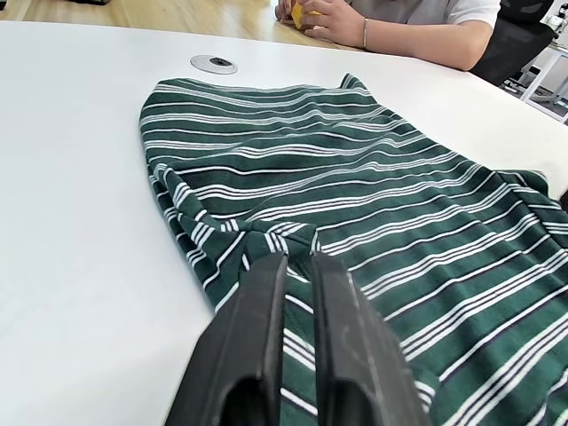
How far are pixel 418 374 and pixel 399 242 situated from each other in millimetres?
91

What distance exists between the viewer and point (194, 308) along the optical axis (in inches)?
5.78

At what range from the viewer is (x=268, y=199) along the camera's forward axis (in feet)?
0.67

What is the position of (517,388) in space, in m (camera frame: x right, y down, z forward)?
(0.126, 0.088, 0.146)

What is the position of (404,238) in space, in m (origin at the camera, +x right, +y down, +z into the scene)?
(0.089, 0.007, 0.208)

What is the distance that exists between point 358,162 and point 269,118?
0.11 m

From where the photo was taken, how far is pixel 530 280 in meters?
0.20

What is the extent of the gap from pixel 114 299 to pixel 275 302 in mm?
115

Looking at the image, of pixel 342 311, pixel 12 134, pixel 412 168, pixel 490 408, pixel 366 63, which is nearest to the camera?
pixel 342 311

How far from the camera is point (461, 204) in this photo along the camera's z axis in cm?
25.8

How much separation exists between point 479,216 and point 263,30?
542 mm

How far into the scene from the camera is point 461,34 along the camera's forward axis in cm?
59.2

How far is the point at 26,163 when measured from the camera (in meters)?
0.19

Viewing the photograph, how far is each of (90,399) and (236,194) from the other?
13.9cm

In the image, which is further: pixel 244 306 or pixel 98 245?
pixel 98 245

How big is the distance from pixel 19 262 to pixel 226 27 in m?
0.53

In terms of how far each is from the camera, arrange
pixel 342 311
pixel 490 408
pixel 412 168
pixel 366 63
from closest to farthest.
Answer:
pixel 342 311 → pixel 490 408 → pixel 412 168 → pixel 366 63

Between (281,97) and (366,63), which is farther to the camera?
(366,63)

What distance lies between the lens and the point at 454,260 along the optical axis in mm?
203

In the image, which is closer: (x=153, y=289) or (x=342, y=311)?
(x=342, y=311)

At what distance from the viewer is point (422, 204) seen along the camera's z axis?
0.800 ft

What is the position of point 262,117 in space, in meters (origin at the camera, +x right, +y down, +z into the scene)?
(-0.029, -0.120, 0.289)

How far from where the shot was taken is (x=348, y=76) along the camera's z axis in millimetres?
393
